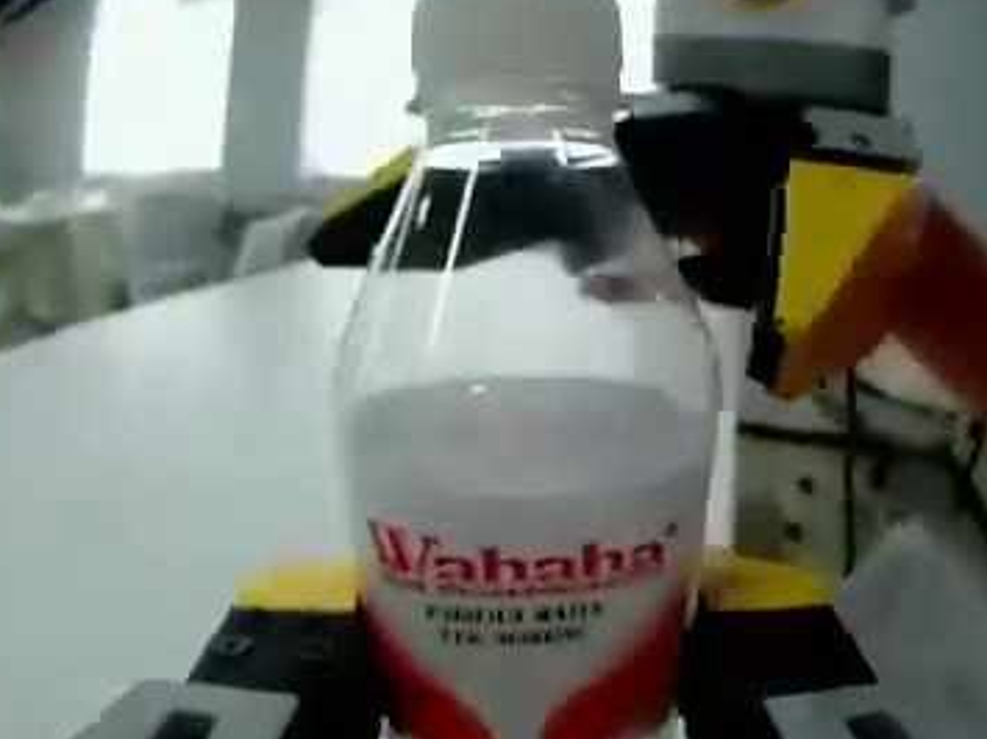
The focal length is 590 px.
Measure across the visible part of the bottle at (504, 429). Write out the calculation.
Real size: about 5.0 cm
Edge pixels: (340, 429), (715, 429)
Size in pixels = 715 - 340 = 375 px
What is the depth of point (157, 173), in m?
3.25
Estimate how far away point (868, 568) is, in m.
0.27
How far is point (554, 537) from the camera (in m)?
0.07
